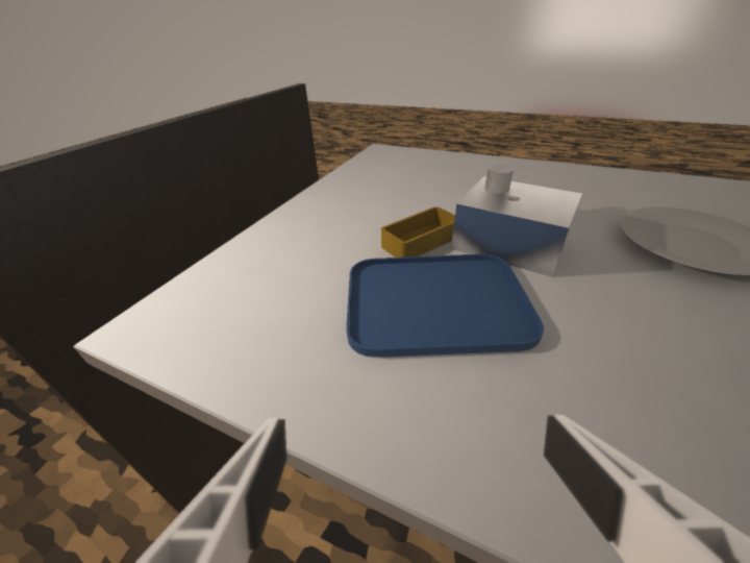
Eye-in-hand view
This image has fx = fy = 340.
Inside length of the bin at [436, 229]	4in
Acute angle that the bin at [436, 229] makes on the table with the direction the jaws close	35°
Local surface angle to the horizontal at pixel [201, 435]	90°
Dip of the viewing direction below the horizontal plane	38°
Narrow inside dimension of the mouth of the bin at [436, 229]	2in
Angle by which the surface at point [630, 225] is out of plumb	79°
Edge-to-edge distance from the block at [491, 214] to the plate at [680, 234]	3in
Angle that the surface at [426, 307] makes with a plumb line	90°
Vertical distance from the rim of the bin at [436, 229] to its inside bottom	1in
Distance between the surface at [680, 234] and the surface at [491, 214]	11in
